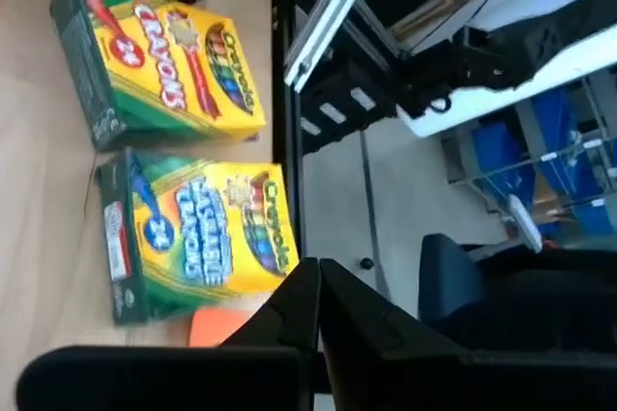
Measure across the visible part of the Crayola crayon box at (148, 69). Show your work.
Physical size ≈ 9.7 cm
Edges: (72, 75), (246, 62)
Size in the image = √((246 - 72)² + (75 - 62)²) = 174 px
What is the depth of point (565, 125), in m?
3.02
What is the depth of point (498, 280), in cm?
151.5
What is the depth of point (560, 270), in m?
1.36
